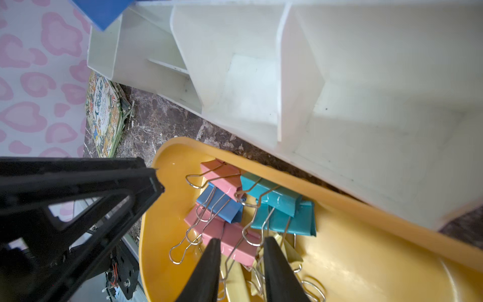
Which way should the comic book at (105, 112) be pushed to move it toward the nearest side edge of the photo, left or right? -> left
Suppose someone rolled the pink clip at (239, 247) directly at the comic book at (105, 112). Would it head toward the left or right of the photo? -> left
